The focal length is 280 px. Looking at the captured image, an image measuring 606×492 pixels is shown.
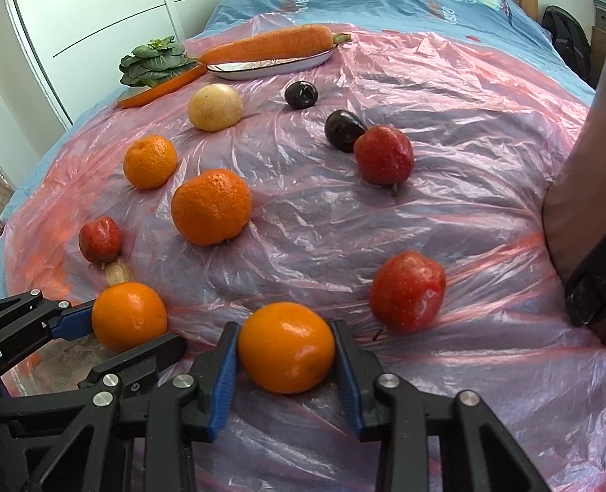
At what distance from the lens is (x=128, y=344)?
0.104 meters

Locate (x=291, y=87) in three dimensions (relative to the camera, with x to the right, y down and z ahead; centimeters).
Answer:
(-0.8, -13.8, 21.4)

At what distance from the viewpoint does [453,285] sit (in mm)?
109

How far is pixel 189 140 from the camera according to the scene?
21.8cm

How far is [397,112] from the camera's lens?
0.180 m

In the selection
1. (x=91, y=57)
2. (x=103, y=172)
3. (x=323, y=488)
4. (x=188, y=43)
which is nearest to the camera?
(x=323, y=488)

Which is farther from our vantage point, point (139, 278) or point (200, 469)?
point (139, 278)

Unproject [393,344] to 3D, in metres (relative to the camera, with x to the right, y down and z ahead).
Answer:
(0.036, 0.039, 0.102)

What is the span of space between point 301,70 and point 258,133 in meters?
0.157

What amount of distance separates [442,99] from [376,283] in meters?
0.180

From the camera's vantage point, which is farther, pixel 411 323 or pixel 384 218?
pixel 384 218

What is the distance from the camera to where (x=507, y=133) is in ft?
0.513

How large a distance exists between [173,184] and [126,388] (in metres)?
0.143

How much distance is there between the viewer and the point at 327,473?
0.073 m

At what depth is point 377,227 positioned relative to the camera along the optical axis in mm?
134

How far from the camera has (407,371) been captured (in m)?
0.092

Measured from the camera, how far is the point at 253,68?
274mm

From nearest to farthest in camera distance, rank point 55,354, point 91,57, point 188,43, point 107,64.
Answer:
point 55,354 → point 188,43 → point 91,57 → point 107,64

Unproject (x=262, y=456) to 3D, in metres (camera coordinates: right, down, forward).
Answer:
(-0.013, 0.077, 0.079)

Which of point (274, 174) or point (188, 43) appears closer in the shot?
point (274, 174)

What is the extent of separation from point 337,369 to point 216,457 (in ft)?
0.196

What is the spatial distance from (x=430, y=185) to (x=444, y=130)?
6.0 cm
